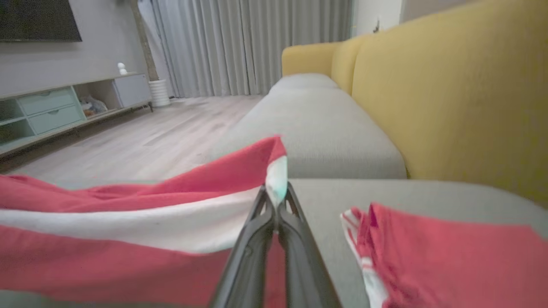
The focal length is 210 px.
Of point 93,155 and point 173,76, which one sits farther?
point 173,76

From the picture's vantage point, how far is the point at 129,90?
2397mm

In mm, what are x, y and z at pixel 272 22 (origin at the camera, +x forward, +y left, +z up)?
(3073, 25, 2194)

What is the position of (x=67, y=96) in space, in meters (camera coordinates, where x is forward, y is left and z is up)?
(1.750, 1.786, 0.645)

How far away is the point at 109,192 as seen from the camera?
0.877 ft

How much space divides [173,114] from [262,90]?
5.087 ft

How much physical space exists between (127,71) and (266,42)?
1.992 m

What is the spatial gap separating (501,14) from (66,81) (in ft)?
10.018

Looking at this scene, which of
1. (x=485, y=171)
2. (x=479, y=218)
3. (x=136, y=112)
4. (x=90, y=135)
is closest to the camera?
(x=479, y=218)

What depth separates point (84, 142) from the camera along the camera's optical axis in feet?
6.054

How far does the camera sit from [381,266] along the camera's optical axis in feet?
0.569

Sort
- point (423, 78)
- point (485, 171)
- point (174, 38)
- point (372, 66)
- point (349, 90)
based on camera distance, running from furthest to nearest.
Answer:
point (174, 38)
point (349, 90)
point (372, 66)
point (423, 78)
point (485, 171)

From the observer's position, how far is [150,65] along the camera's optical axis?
9.601ft

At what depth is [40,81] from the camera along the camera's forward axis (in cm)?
179.3

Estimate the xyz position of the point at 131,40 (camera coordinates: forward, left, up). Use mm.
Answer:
(2741, 1906, 1748)

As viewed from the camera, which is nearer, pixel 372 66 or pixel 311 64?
pixel 372 66

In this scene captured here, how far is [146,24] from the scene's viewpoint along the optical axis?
2.964m

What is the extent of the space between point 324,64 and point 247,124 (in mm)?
2130

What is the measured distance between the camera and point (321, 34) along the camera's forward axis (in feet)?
10.067

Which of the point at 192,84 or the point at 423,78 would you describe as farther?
the point at 192,84

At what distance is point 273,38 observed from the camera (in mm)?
3165

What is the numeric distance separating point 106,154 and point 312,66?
90.26 inches

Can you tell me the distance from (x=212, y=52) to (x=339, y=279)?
3885 millimetres
